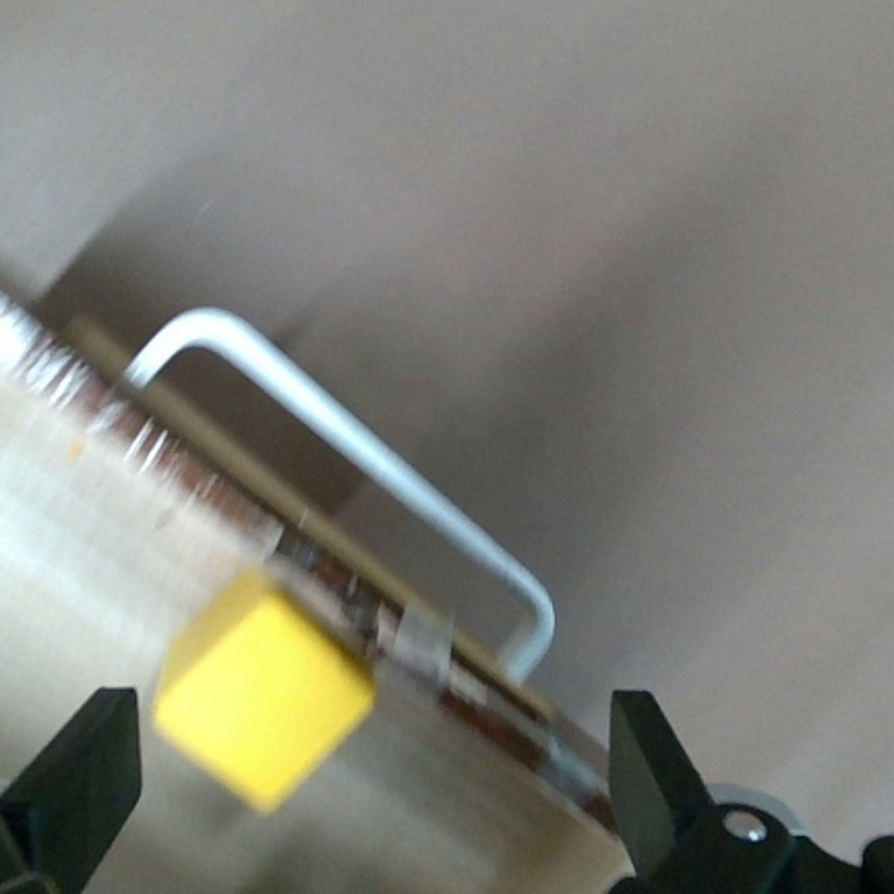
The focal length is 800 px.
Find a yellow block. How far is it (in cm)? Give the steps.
Location: (261, 696)
Opposite edges: (185, 629), (324, 756)
Apparent span = √((324 − 185)² + (756 − 629)²) = 188 px
True span ≈ 6.3 cm
Distance from the camera = focal length × true span / apparent span = 800 × 6.3 / 188 = 26.8 cm
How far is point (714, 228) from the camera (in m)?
0.427
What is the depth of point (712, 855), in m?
0.098
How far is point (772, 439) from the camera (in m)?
0.453
